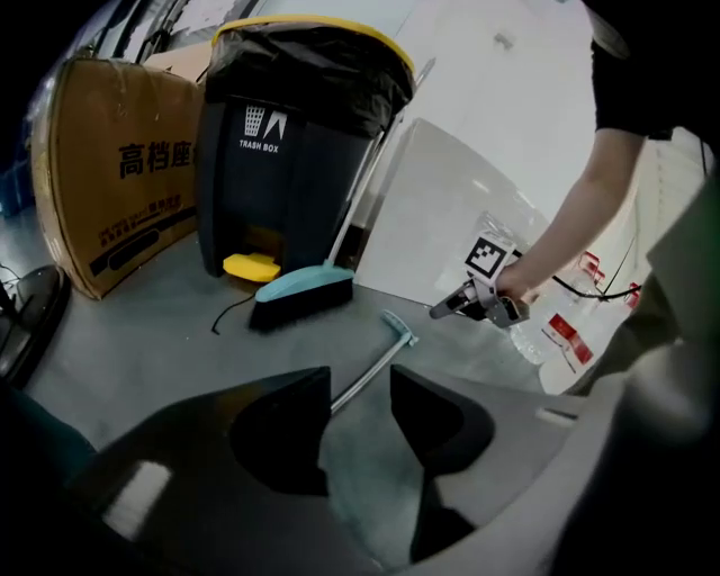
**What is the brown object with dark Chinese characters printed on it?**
It is a cardboard box.

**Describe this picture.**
A wide-angle view from a gripper shows cleaning tools, a large bin and a cardboard box on a grey floor, with a person's arm reaching in from the right holding a device with a square black-and-white marker.

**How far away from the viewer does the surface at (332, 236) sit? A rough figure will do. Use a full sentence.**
The camera's distance to the surface at (332, 236) comes out to 33 cm.

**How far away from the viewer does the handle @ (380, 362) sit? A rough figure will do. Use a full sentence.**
The image puts the handle @ (380, 362) at a depth of 33 cm.

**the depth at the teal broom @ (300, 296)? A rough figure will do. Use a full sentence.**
The distance between the lens and the teal broom @ (300, 296) is 32 cm.

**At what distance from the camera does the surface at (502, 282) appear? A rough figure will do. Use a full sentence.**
By my estimate, the surface at (502, 282) is 22 cm from the camera.

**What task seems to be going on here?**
Someone seems to be using hand-held grippers to handle cleaning tools, perhaps to sweep the floor.

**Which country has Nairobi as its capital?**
Kenya

